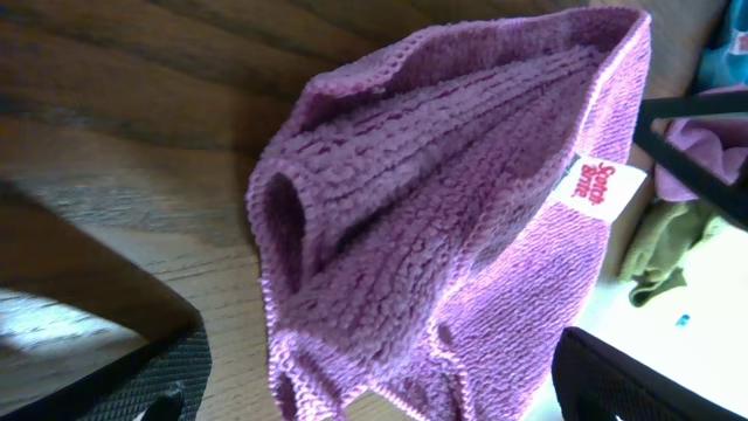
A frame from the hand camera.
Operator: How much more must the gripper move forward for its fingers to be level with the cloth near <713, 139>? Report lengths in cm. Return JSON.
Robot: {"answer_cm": 23.5}
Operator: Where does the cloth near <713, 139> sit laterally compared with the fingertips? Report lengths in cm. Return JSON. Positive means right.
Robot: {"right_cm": 27.9}
